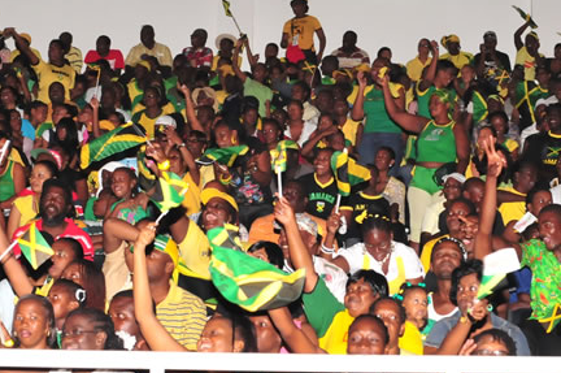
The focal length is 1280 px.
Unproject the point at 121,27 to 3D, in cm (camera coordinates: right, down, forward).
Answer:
(-219, -219, 1776)

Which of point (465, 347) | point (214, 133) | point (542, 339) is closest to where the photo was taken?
point (465, 347)

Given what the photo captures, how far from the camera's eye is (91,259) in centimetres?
818

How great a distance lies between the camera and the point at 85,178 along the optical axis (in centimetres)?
1070

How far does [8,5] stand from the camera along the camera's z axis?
700 inches

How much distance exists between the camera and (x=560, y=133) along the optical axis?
12.1 metres

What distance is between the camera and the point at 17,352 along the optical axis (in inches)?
191

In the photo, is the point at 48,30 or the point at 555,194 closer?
the point at 555,194

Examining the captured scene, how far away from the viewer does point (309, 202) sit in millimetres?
10093

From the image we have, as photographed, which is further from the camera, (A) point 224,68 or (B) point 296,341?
(A) point 224,68

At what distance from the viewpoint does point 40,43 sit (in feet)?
57.8

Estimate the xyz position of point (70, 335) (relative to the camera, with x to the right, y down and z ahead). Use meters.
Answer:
(-0.97, 0.69, 5.96)

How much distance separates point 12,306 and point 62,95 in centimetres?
604

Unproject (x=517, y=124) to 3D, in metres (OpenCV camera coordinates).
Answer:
(2.48, -0.65, 13.34)

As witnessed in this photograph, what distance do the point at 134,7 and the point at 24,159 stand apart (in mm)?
7171

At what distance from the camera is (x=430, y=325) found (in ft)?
24.4

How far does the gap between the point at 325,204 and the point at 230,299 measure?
4587 mm

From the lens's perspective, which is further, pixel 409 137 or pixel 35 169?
pixel 409 137

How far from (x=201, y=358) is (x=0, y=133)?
6.93 meters

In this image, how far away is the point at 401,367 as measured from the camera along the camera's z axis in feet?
15.6

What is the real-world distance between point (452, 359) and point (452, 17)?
13.3m

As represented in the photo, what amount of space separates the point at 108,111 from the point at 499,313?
585cm

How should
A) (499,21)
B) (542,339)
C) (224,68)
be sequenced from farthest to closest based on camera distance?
1. (499,21)
2. (224,68)
3. (542,339)
